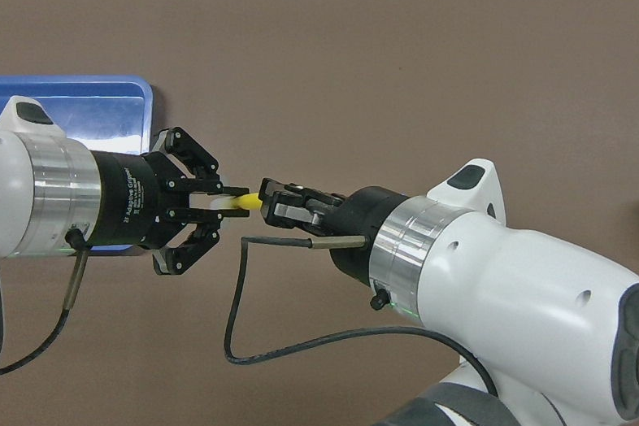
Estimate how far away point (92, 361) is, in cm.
82.5
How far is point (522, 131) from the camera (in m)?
0.897
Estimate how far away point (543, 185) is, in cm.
88.4
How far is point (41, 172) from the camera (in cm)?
36.9
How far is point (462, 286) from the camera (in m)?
0.333
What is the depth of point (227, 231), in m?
0.862
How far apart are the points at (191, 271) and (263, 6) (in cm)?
44.3
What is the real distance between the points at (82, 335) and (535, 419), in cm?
75.7
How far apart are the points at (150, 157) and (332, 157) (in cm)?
41.8
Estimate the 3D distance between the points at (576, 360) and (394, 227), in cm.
14.6
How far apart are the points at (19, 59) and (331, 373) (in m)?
0.704
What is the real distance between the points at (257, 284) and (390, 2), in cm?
50.5
